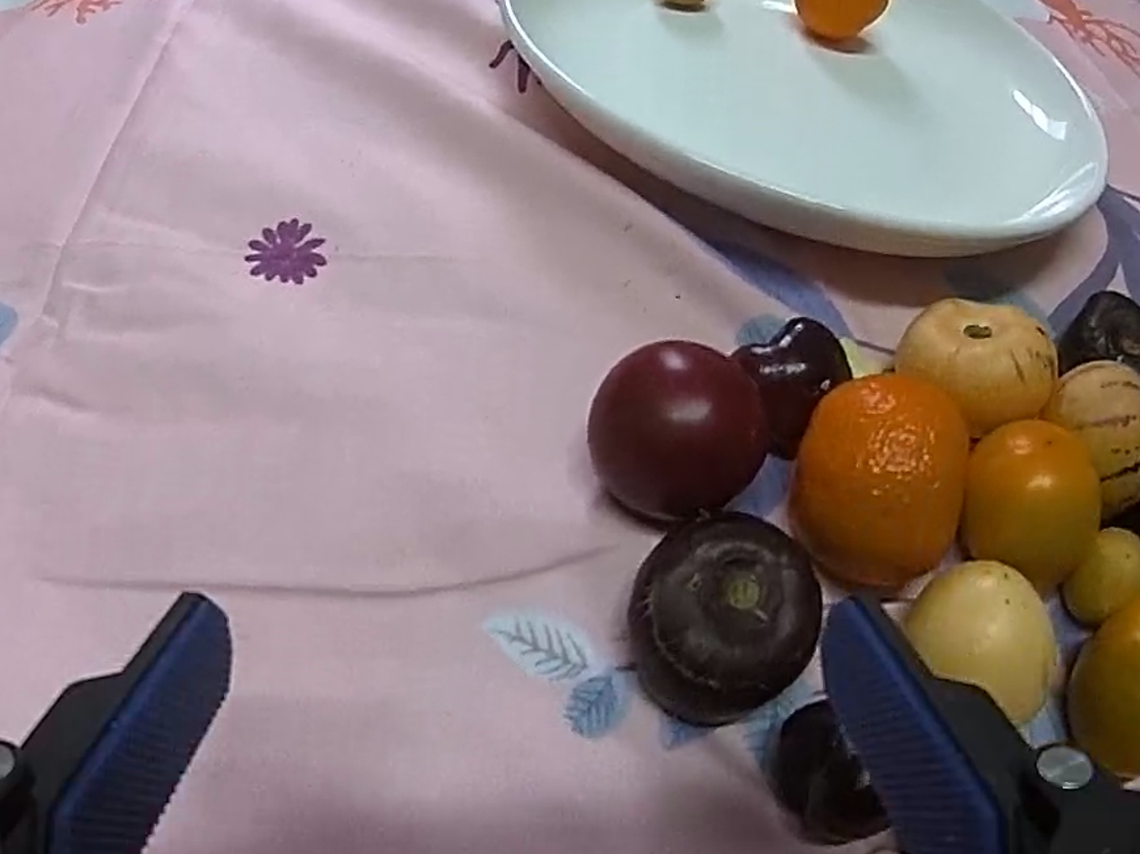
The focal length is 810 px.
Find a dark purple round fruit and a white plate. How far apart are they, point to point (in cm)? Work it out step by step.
Dark purple round fruit: at (679, 435), depth ~ 16.5 cm
White plate: at (941, 134), depth ~ 29.0 cm
Offset across the image ~ 18.0 cm
Depth offset = 29.0 - 16.5 = 12.5 cm
Distance = sqrt(offset across the image**2 + depth offset**2) = sqrt(18.0**2 + 12.5**2) = 21.9 cm
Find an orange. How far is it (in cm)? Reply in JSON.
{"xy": [883, 452], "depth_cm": 15.5}
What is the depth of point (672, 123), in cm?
27.5
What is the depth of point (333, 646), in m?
0.162
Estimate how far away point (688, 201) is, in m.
0.255
